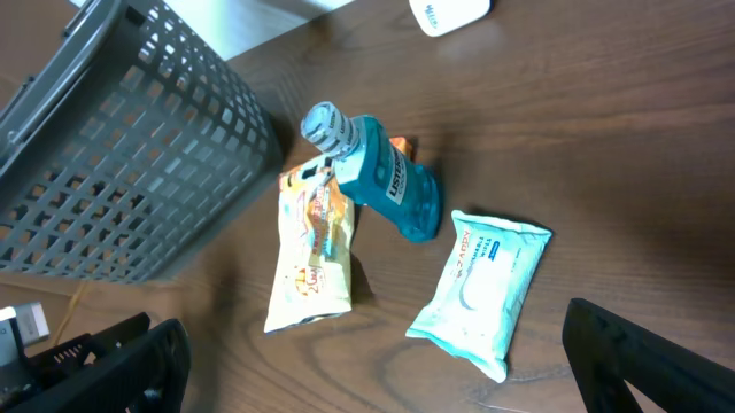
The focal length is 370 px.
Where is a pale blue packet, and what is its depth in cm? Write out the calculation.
Pixel: (467, 319)
Edge pixels: (456, 356), (501, 220)
Size in pixels = sqrt((501 - 456)^2 + (356 - 220)^2) = 143 px
Physical size ≈ 11.8 cm
Depth = focal length * physical size / size in pixels = 370 * 11.8 / 143 = 30.5 cm
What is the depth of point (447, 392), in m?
0.305
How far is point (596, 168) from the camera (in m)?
0.309
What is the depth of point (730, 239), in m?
0.244
